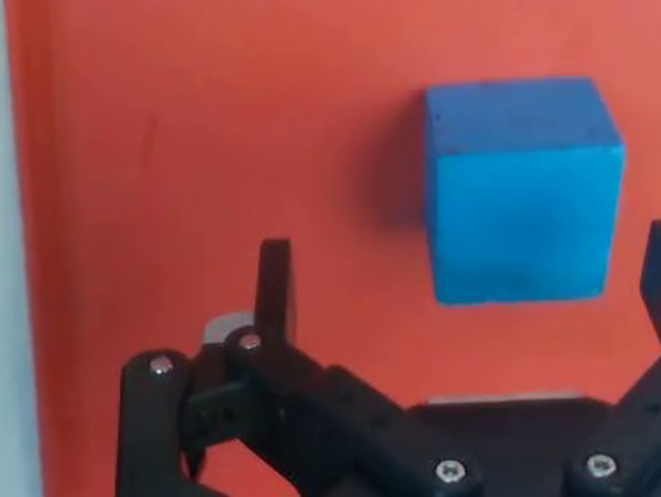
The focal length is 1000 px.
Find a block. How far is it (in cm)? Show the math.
Pixel: (523, 152)
Endpoints: (428, 194), (621, 187)
Apparent size = √((621 - 428)² + (194 - 187)²) = 193 px
Physical size ≈ 5.0 cm
Distance from the camera = focal length × physical size / apparent size = 1000 × 5.0 / 193 = 25.9 cm
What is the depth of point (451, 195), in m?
0.27
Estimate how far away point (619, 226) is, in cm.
33.8
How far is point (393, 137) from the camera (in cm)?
31.9
